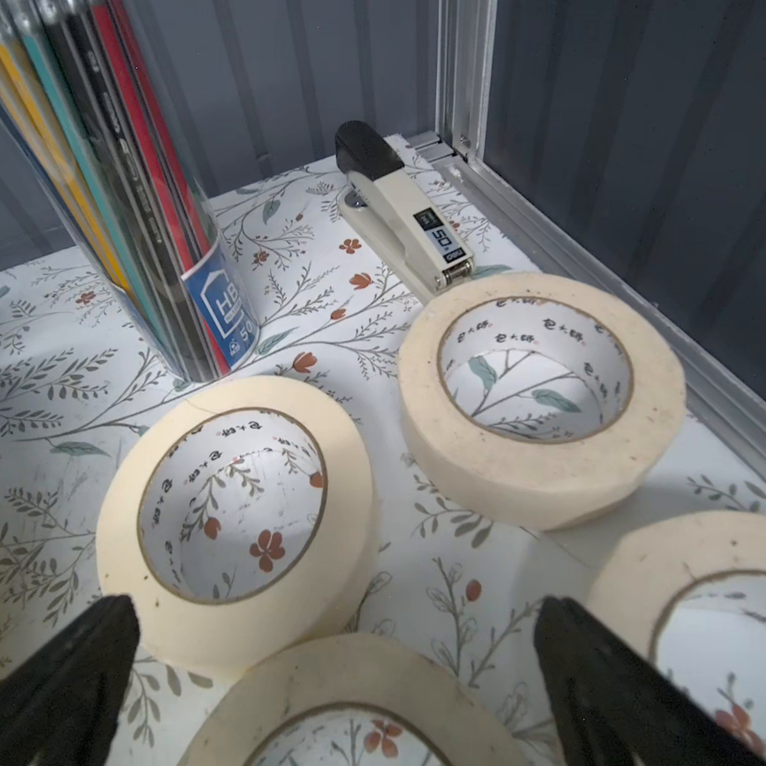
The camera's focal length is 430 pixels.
- claw tip to the roll near <539, 378> distance: 18 centimeters
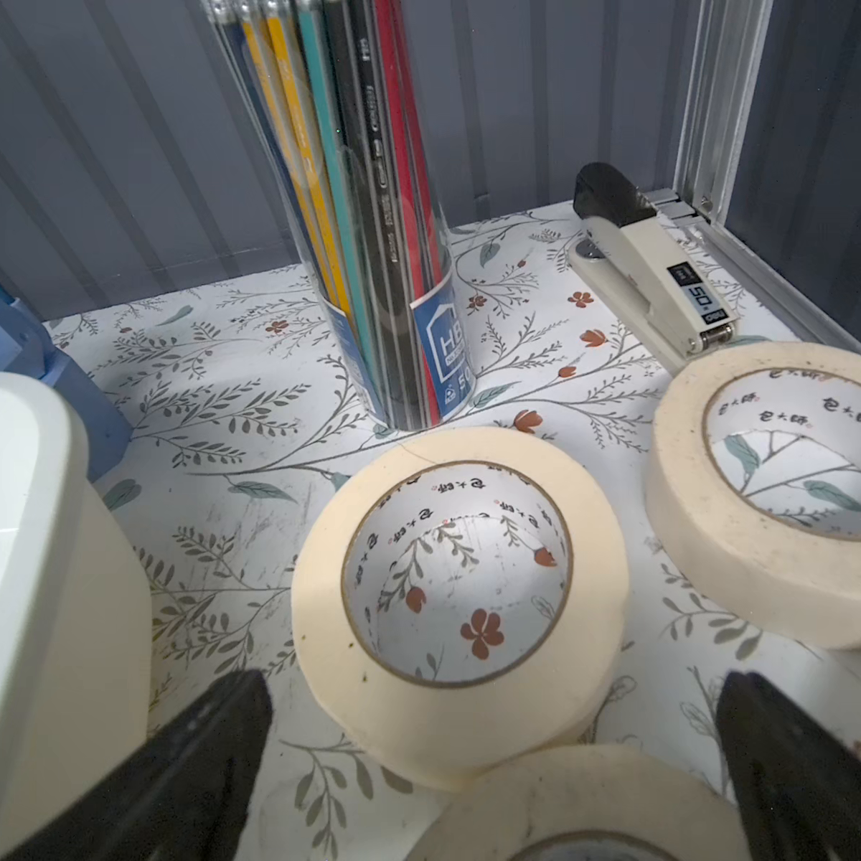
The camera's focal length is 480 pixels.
- claw tip to the roll near <831, 494> distance: 19 centimeters
